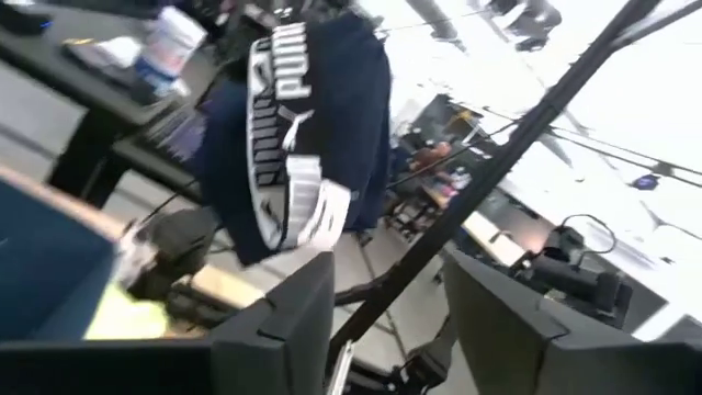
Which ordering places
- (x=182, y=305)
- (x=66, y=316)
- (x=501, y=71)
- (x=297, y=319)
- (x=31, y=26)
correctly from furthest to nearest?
(x=501, y=71)
(x=31, y=26)
(x=182, y=305)
(x=66, y=316)
(x=297, y=319)

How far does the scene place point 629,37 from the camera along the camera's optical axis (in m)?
0.537

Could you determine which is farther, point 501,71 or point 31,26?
point 501,71

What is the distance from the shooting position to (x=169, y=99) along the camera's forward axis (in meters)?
1.050

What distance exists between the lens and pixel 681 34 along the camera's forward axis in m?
3.091

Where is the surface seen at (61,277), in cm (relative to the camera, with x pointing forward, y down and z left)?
(29.2, 6.3, 24.3)

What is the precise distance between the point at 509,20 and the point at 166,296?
4425 millimetres

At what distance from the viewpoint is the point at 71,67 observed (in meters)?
0.828

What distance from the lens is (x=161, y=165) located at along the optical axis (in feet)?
3.004

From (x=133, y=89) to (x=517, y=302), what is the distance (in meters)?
1.084

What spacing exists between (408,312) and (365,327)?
3.469 meters

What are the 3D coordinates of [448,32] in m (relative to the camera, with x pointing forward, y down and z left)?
(4.492, -2.142, -1.197)

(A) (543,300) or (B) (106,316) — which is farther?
(B) (106,316)

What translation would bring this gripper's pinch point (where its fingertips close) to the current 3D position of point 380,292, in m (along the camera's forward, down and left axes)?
(0.585, 0.159, -0.041)

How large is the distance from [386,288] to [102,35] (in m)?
1.047

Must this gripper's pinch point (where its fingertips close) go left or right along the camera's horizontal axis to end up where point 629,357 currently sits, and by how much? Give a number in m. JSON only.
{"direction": "right", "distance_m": 0.023}

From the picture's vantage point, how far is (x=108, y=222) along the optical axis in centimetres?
70.2

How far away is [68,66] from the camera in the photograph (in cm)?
82.2

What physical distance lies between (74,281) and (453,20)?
16.333 ft

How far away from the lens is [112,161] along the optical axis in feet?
2.851

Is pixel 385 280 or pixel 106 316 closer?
pixel 106 316

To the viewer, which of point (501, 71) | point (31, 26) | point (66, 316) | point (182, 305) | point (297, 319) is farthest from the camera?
point (501, 71)

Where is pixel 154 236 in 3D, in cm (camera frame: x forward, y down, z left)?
(57.9, 5.8, 32.8)

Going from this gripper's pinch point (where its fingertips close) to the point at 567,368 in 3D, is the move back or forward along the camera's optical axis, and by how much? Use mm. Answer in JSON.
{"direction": "back", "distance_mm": 57}

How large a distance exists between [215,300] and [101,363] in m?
0.727

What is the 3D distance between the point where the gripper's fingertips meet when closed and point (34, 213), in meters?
0.313

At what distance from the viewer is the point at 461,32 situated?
4.468 m
